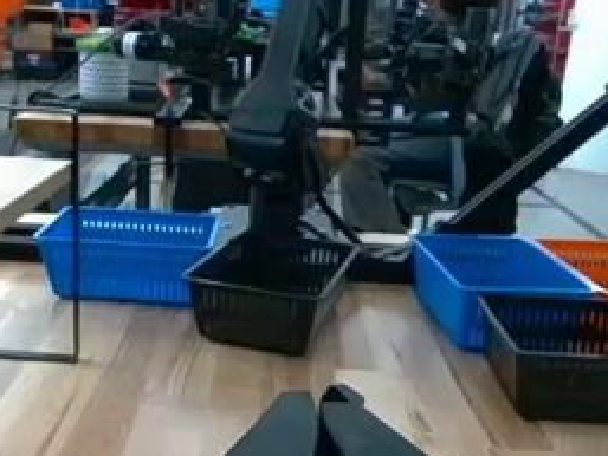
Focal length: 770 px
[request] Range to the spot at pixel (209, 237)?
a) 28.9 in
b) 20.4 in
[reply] a
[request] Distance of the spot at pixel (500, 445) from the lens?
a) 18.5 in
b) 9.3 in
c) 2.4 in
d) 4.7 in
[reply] a
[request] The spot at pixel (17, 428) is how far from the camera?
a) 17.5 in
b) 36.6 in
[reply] a
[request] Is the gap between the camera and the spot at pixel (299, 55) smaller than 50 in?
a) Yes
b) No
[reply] a
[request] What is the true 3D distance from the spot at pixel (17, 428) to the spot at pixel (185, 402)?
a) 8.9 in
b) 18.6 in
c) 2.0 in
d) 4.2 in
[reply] d
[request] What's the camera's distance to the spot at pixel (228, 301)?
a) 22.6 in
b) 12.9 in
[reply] a
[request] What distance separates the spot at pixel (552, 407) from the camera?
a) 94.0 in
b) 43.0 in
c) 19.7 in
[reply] c
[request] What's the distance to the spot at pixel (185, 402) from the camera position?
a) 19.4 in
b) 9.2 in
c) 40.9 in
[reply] a
